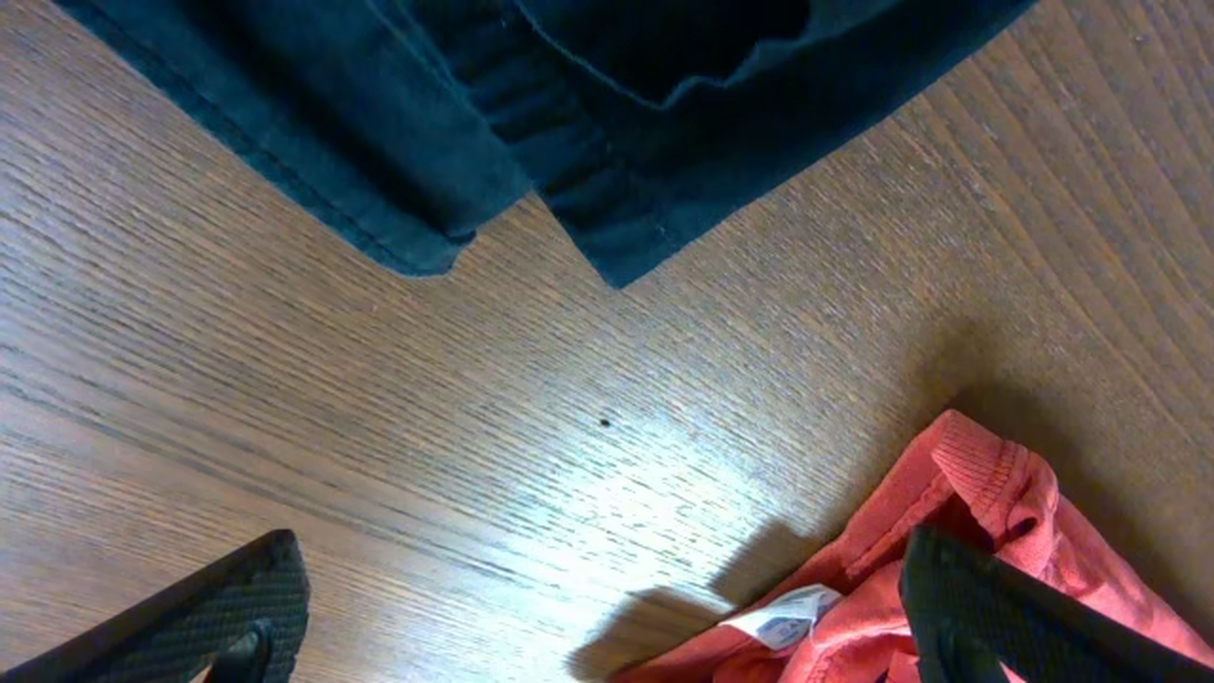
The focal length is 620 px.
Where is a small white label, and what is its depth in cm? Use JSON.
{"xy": [778, 625], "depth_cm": 20.3}
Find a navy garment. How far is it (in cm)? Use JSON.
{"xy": [414, 107], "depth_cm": 9.0}
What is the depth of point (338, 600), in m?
0.182
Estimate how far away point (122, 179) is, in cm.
11.7
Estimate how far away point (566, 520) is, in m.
0.178
